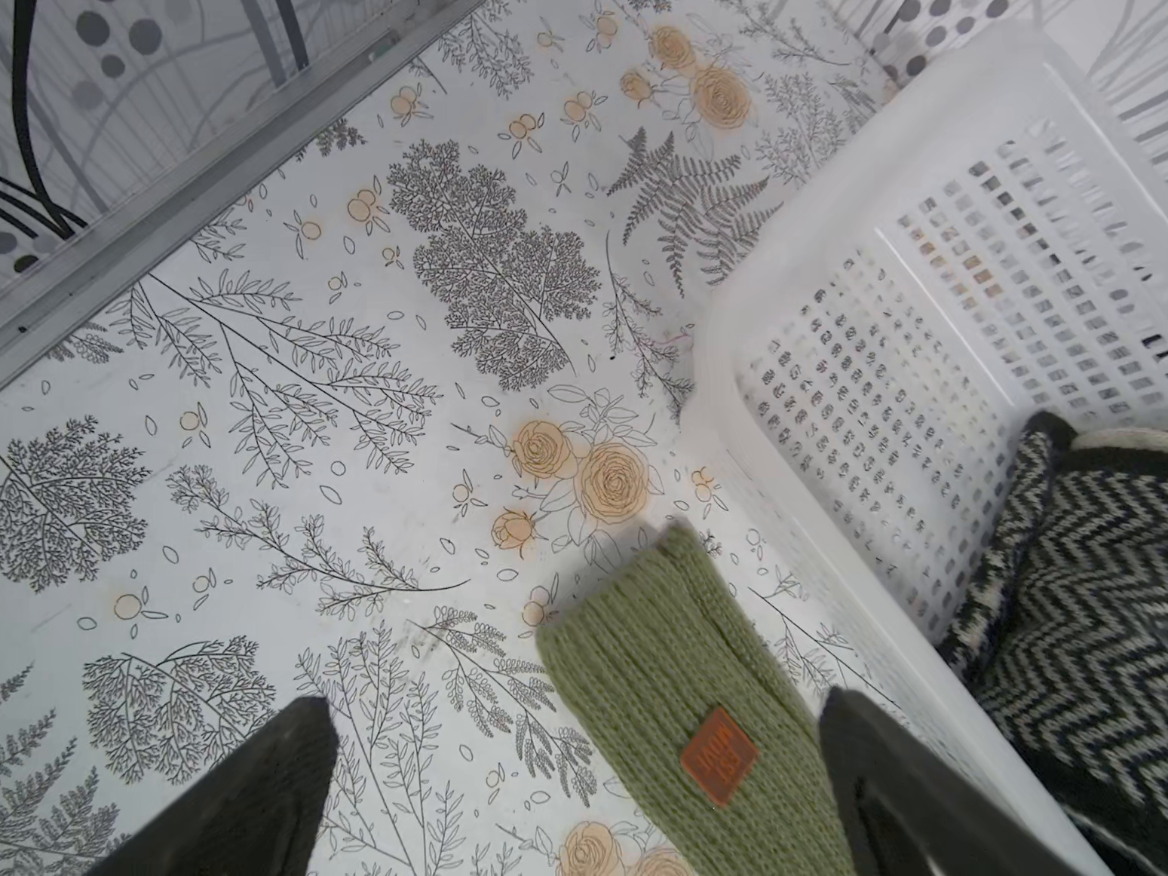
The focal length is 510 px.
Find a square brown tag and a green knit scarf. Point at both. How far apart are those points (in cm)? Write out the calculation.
Square brown tag: pixel (718, 758), depth ≈ 24.8 cm
Green knit scarf: pixel (658, 651), depth ≈ 24.9 cm
Difference in the image plane ≈ 5.6 cm
Depth difference = 24.9 - 24.8 = 0.1 cm
Total distance = √(difference in the image plane² + depth difference²) = √(5.6² + 0.1²) = 5.6 cm
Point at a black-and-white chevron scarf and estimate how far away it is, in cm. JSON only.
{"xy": [1115, 641], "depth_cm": 23.3}
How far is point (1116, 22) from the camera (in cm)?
30.4
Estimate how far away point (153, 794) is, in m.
0.197
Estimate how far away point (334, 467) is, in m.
0.230
